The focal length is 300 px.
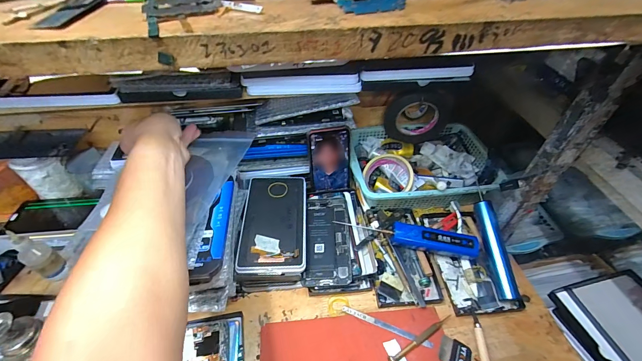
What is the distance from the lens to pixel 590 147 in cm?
36.1

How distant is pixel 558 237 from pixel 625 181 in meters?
0.391

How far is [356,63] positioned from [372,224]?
264 millimetres

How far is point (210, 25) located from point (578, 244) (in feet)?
2.679

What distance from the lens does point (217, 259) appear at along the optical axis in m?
0.370

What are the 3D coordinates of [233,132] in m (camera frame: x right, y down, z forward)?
(-0.143, -0.078, 0.492)

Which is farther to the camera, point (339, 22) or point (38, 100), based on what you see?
point (38, 100)

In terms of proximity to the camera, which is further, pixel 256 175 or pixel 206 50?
pixel 256 175

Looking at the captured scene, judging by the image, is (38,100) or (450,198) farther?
(450,198)

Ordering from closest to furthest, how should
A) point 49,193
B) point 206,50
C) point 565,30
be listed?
point 206,50, point 565,30, point 49,193

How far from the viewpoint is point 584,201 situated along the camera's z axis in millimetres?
659

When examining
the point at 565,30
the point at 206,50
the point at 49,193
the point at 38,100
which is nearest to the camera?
the point at 206,50

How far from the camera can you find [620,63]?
11.50 inches

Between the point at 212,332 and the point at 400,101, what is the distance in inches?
19.47

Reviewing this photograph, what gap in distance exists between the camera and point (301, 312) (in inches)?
17.61

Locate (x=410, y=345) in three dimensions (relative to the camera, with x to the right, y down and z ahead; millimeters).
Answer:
(120, 221, 407)

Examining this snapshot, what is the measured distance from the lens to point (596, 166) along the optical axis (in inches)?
13.98

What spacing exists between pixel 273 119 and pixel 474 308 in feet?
1.350

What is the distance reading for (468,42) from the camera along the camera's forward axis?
178mm

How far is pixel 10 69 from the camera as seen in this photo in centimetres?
15.0

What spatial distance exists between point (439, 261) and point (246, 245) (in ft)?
1.018

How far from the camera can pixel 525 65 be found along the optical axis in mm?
458

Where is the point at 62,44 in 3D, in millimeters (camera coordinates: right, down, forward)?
(-125, -66, 147)
